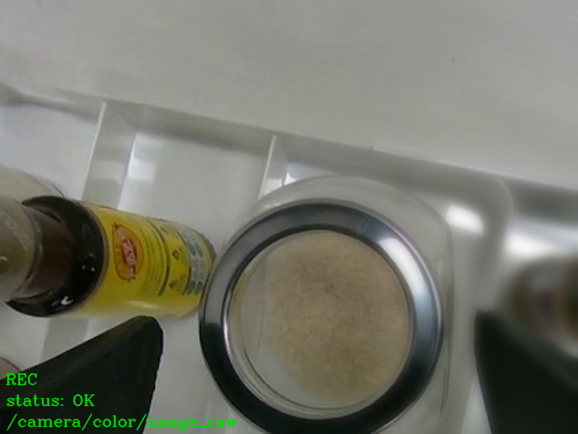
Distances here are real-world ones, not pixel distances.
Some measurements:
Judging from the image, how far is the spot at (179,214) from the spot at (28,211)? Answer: 12.7 centimetres
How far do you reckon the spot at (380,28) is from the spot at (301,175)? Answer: 8.3 centimetres
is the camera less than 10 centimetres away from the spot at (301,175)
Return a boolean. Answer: False
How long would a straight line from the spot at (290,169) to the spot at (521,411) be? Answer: 17.7 centimetres
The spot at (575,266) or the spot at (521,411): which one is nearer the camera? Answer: The spot at (521,411)
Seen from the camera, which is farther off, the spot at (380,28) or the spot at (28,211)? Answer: The spot at (380,28)
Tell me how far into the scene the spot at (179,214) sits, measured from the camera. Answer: 27.2 centimetres
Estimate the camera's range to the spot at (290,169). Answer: 26.5 centimetres
